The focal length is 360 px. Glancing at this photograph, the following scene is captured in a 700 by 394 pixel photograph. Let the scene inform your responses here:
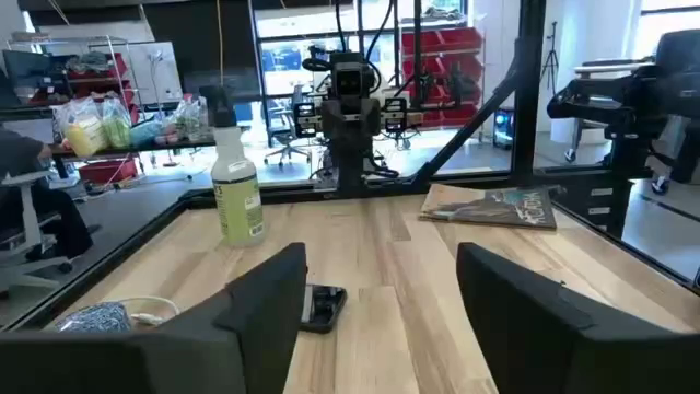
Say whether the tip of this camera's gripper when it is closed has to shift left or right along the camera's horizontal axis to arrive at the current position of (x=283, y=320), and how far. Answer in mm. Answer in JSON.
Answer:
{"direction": "left", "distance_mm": 26}

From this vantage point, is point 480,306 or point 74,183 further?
point 74,183

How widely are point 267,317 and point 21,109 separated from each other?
10.911 ft

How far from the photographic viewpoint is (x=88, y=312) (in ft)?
1.135

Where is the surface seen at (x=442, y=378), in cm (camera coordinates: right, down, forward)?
(7.7, 15.3, 30.3)

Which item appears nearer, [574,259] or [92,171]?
[574,259]

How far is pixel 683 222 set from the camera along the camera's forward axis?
7.845 ft

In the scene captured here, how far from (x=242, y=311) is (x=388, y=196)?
71.3 centimetres

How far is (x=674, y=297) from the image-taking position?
382 millimetres

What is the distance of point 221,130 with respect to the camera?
0.512 m

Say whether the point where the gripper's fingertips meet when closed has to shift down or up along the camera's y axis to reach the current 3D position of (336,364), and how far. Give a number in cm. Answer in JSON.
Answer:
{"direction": "down", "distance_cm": 13.3}

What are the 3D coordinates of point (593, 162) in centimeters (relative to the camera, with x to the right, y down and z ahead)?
(56.4, -8.8, 82.2)

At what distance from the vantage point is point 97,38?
13.167 ft

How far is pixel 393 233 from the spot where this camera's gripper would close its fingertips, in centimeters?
48.1

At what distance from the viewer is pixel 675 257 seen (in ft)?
6.533

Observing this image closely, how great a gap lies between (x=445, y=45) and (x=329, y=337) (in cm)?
414.0

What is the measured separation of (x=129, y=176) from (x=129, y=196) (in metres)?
0.750

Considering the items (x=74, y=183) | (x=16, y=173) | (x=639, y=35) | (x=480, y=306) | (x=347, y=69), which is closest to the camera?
(x=480, y=306)

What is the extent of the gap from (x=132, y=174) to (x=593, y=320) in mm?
5240

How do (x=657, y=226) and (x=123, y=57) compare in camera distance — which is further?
(x=123, y=57)

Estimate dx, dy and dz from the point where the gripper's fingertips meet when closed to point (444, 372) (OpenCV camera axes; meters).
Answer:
(0.070, 0.131, 0.198)

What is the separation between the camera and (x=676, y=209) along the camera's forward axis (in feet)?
8.501

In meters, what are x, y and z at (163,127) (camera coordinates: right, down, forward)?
(-1.259, -0.485, 2.346)

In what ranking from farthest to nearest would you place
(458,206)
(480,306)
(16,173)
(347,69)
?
(16,173) > (458,206) > (347,69) > (480,306)

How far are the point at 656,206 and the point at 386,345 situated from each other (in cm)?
327.9

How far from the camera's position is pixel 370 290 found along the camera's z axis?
437 millimetres

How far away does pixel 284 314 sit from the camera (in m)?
0.082
